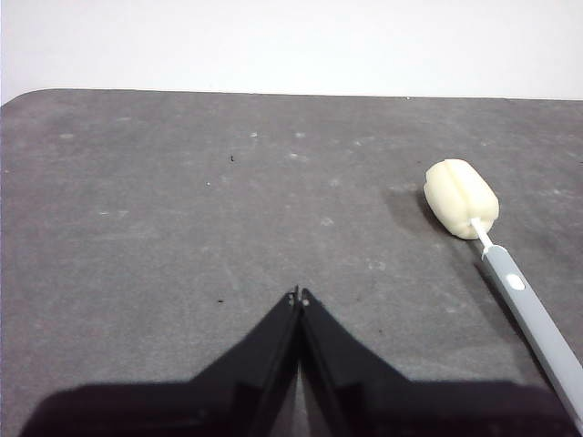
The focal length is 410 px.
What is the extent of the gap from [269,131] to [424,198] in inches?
9.66

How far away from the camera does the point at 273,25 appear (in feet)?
2.204

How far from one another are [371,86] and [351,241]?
0.466 m

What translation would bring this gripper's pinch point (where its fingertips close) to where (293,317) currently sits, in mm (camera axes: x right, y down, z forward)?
(-1, -1, -22)

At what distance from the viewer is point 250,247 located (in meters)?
0.353

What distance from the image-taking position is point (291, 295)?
0.409 ft

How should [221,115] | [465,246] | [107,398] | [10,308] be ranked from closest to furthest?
[107,398] → [10,308] → [465,246] → [221,115]

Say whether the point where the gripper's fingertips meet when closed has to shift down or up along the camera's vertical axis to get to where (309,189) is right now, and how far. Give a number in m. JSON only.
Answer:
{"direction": "up", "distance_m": 0.059}

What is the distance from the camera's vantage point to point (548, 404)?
0.054 m

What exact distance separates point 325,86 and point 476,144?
0.285 m

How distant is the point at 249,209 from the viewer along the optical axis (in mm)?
404

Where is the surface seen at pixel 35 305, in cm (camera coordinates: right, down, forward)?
(-17.9, 5.9, 28.2)

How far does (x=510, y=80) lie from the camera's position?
2.520 ft

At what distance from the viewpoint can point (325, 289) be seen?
312 millimetres

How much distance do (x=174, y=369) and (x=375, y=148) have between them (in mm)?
400

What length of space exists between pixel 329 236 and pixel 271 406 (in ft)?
0.961

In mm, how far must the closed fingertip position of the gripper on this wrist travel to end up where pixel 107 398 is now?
82

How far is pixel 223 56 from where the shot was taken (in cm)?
69.2

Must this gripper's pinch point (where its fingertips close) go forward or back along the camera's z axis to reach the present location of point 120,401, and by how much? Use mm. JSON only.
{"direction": "back", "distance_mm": 78}

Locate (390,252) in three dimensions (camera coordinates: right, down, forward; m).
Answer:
(0.080, 0.029, 0.359)

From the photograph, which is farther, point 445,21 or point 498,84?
point 498,84

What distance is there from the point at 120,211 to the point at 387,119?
0.433m

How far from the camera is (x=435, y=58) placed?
731mm

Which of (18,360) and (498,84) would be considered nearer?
(18,360)

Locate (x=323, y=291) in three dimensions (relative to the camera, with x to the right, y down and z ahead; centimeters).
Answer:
(1.9, 5.5, 31.1)

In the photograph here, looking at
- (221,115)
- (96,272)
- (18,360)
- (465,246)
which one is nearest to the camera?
(18,360)
